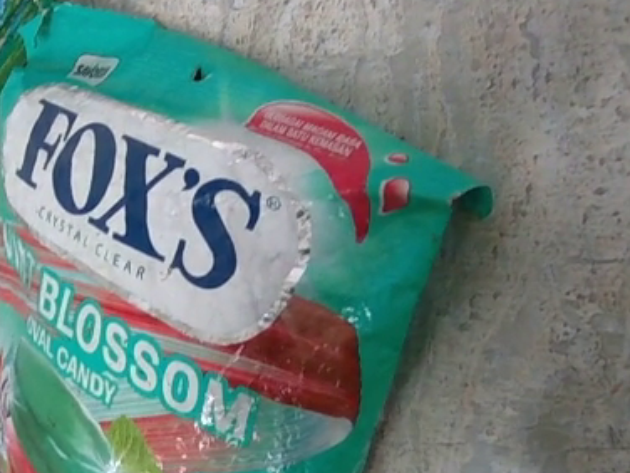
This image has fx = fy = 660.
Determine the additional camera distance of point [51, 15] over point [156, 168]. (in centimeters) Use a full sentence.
The extra depth of point [51, 15] over point [156, 168] is 4.6cm.
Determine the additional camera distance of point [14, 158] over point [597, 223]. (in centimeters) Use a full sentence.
The extra depth of point [14, 158] over point [597, 223] is 5.7cm.
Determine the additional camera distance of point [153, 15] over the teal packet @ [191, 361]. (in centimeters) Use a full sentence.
The extra depth of point [153, 15] over the teal packet @ [191, 361] is 4.5cm.
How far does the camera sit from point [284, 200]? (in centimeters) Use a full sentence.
The range from the camera to point [284, 200] is 10.7cm.
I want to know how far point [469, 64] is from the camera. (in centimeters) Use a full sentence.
Point [469, 64] sits 10.9cm from the camera.
